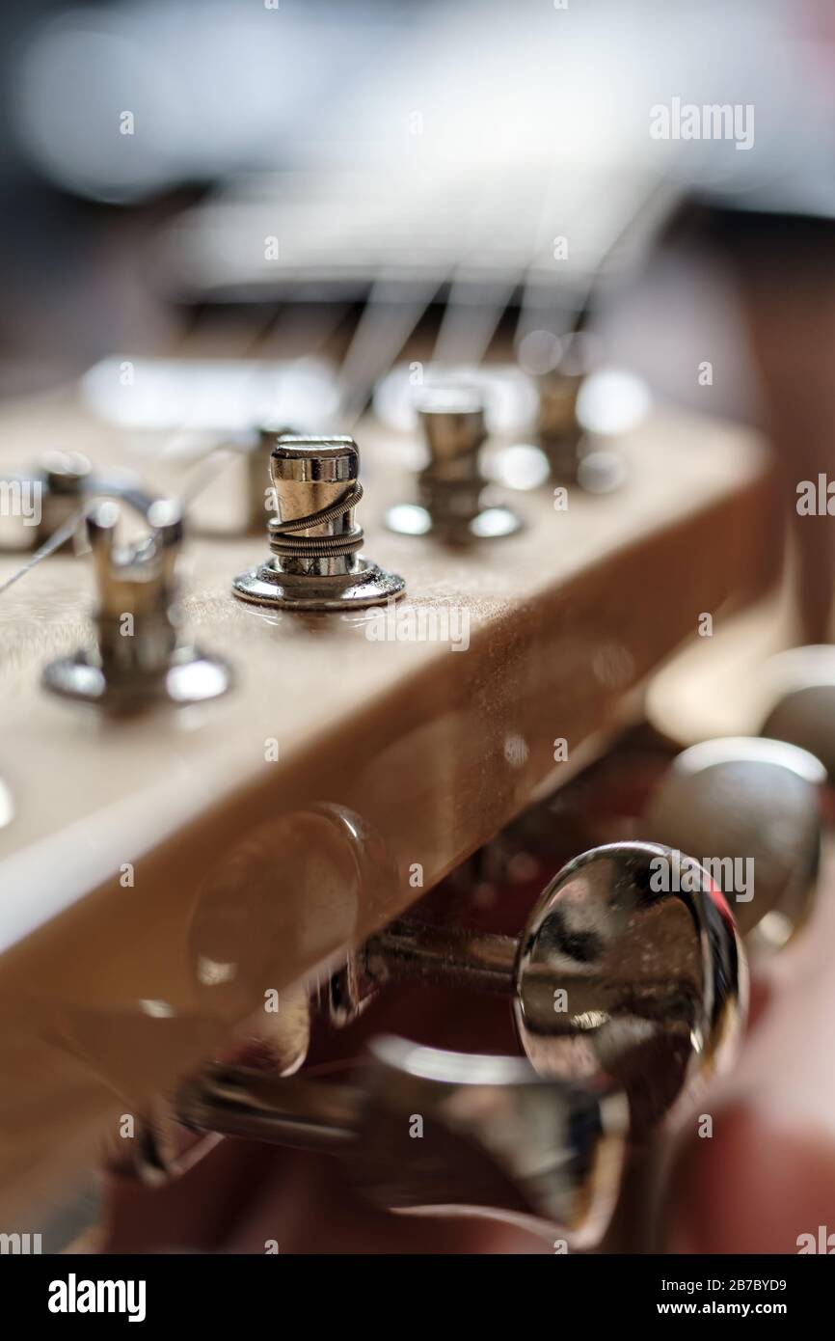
Check the length of the tuning key at pixel (459,1141).
[a] 10.7 cm [b] 2.6 cm [c] 4.2 cm [d] 6.7 cm
b
